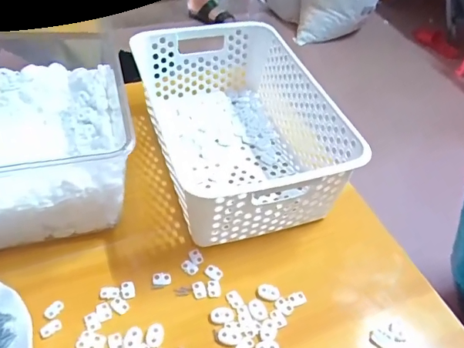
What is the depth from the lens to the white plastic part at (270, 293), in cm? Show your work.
Edges: (257, 292), (280, 292)
Actual size across the view ≈ 2.5 cm
Apparent size = 280 − 257 = 23 px
Focal length ≈ 440 px
Distance = focal length × actual size / apparent size = 440 × 2.5 / 23 = 47.8 cm
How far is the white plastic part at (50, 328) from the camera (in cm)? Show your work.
Edges: (40, 335), (61, 321)
Actual size across the view ≈ 2.4 cm
Apparent size = √((61 − 40)² + (335 − 321)²) = 25 px
Distance = focal length × actual size / apparent size = 440 × 2.4 / 25 = 42.2 cm
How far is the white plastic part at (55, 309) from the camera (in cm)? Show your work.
Edges: (45, 317), (62, 302)
Actual size across the view ≈ 2.3 cm
Apparent size = √((62 − 45)² + (317 − 302)²) = 23 px
Distance = focal length × actual size / apparent size = 440 × 2.3 / 23 = 44.0 cm
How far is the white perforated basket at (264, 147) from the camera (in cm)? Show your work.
Edges: (221, 24), (290, 228)
Actual size across the view ≈ 27.6 cm
Apparent size = √((290 − 221)² + (228 − 24)²) = 215 px
Distance = focal length × actual size / apparent size = 440 × 27.6 / 215 = 56.5 cm
